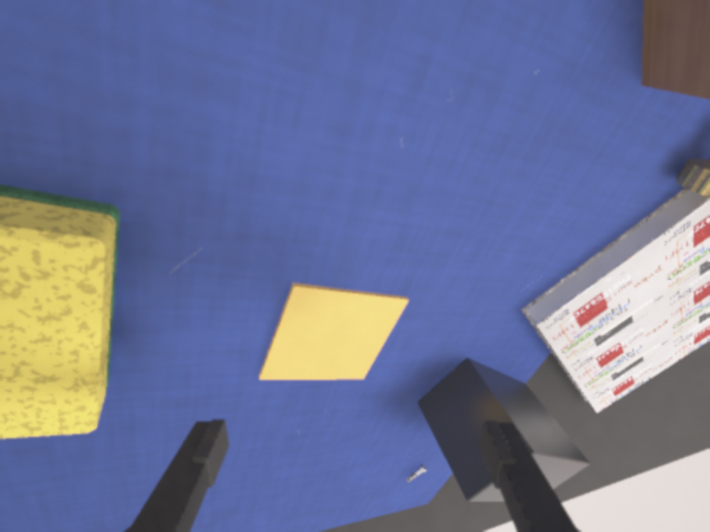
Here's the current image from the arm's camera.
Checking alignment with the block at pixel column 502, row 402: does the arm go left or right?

right

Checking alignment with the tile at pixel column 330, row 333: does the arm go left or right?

left

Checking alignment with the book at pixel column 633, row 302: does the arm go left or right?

right

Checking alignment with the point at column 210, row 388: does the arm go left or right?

left

